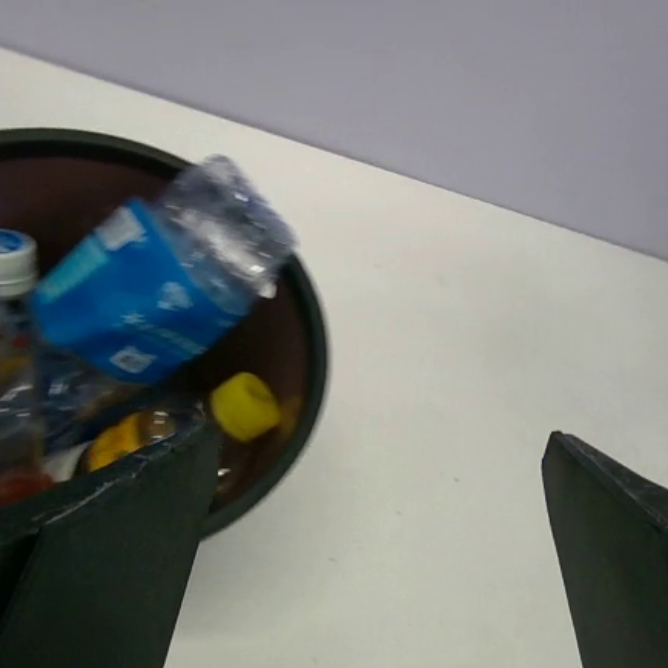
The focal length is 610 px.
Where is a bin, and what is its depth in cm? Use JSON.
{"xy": [307, 330], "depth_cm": 30.8}
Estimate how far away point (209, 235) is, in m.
0.262
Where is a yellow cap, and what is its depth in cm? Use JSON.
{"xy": [244, 407], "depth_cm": 29.7}
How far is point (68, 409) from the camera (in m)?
0.286
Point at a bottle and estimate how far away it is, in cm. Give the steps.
Pixel: (142, 292)
Opposite edges: (109, 217), (213, 342)
Apparent span = √((213 − 109)² + (342 − 217)²) = 163 px
Physical span ≈ 7.3 cm
Depth = focal length × physical span ÷ apparent span = 610 × 7.3 ÷ 163 = 27.3 cm
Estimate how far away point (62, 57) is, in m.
0.564
